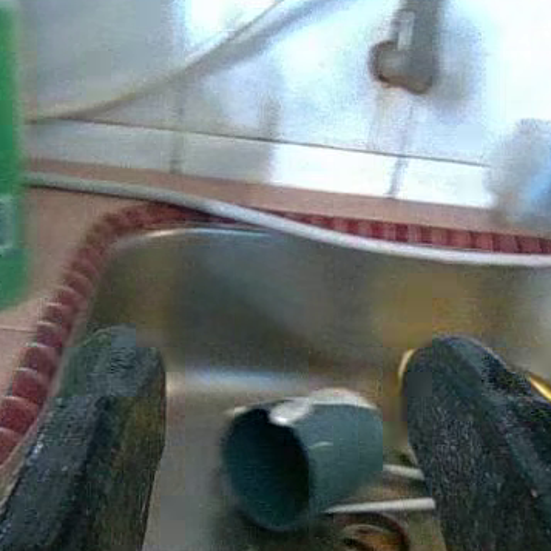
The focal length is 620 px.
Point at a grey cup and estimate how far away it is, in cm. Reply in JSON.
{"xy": [304, 454], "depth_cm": 39.0}
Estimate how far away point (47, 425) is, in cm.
7.4
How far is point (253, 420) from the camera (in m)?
0.41
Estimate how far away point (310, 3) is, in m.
0.47
